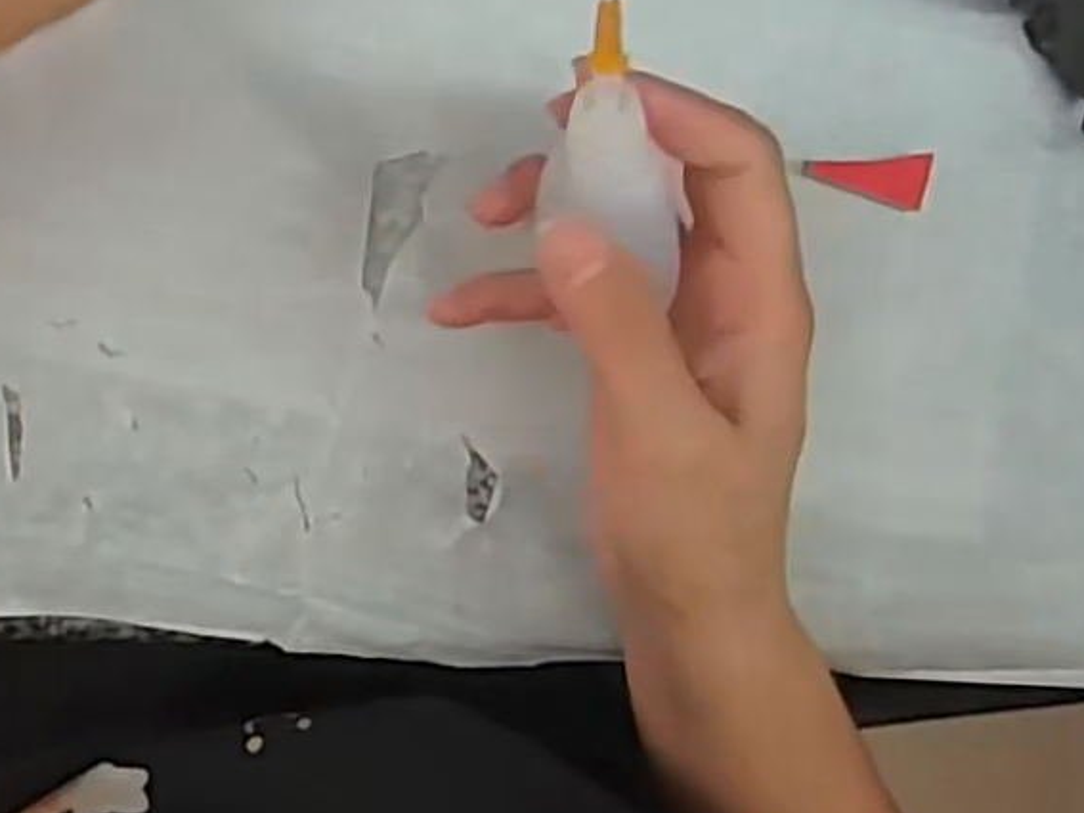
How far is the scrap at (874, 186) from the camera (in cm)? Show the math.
Endpoints: (802, 176), (933, 168)
True span ≈ 3.6 cm
Span in the image = √((933 − 802)² + (176 − 168)²) = 131 px
Focal length ≈ 1210 px
Distance from the camera = focal length × true span / span in the image = 1210 × 3.6 / 131 = 33.3 cm
